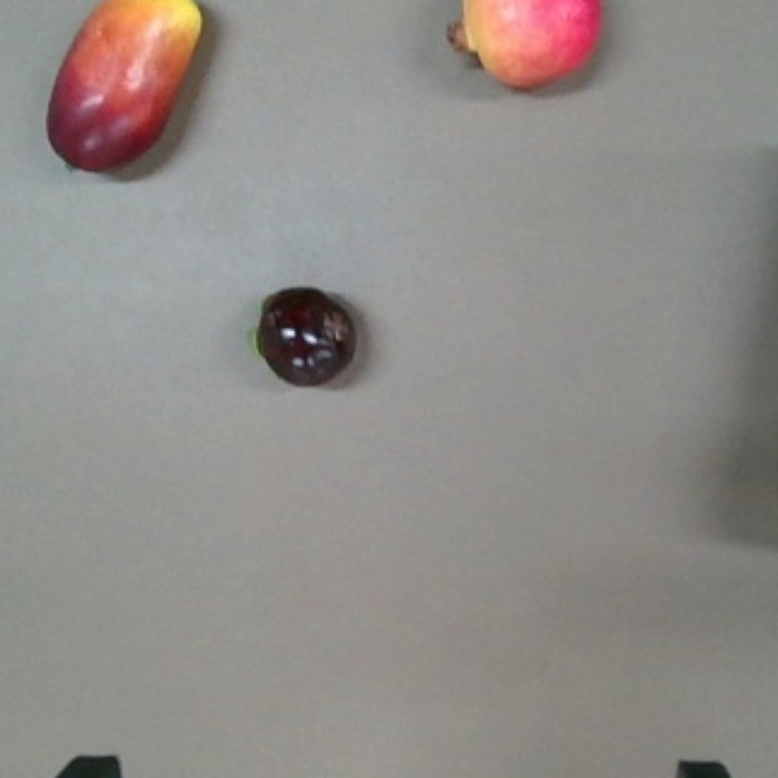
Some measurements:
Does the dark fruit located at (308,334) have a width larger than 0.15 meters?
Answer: no
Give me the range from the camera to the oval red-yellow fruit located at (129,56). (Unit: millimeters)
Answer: 534 millimeters
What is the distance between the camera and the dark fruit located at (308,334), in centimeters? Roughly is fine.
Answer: 55 centimeters
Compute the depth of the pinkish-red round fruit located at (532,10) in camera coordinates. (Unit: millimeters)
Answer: 503 millimeters
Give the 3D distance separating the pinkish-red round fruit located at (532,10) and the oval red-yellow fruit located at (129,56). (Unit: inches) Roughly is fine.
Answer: 9 inches
